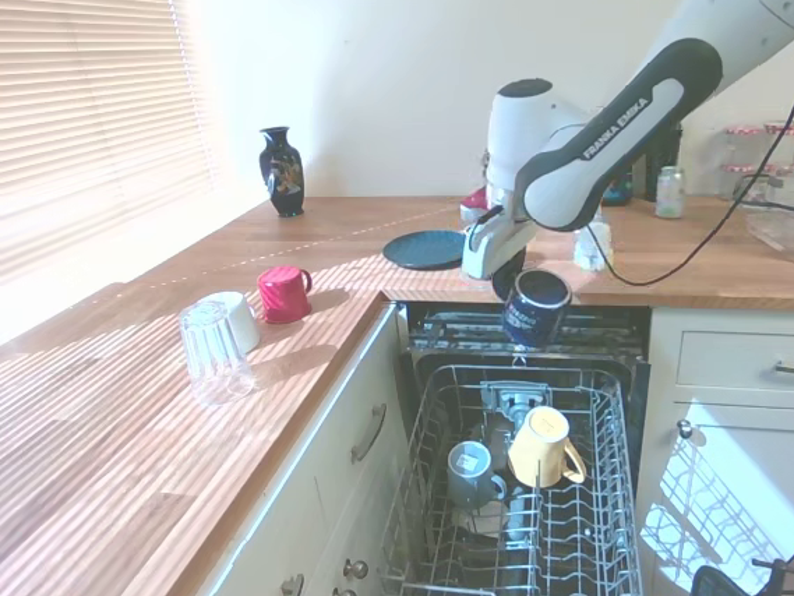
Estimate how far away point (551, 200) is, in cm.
61.4
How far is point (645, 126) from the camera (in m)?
0.547
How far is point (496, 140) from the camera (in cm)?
71.1
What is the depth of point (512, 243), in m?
0.811
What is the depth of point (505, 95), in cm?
68.6
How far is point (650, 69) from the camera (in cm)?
52.5
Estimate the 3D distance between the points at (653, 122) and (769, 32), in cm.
12.1
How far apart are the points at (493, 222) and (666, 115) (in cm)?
28.9
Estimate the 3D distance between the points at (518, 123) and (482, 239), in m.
0.161
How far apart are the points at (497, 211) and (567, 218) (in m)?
0.158
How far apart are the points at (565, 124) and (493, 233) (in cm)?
17.1
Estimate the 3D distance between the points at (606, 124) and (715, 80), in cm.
10.4
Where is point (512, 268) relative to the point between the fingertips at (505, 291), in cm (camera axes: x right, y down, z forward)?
0.8, -3.7, -3.3
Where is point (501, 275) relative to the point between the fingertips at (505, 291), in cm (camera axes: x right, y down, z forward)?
-1.1, -2.6, -4.4
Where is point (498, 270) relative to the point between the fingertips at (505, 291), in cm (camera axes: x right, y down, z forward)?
-1.6, -3.5, -4.9
